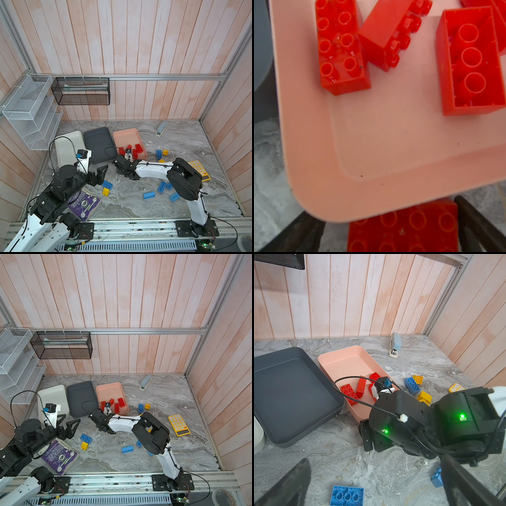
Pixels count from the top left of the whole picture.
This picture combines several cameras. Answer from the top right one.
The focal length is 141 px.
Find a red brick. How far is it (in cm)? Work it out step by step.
Pixel: (404, 229)
Edge pixels: (348, 225), (457, 225)
Apparent size = 457 - 348 = 109 px
Real size ≈ 6.3 cm
Distance from the camera = focal length * real size / apparent size = 141 * 6.3 / 109 = 8.1 cm
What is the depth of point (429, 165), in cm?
9.8
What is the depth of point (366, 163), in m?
0.10
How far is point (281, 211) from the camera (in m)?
0.10
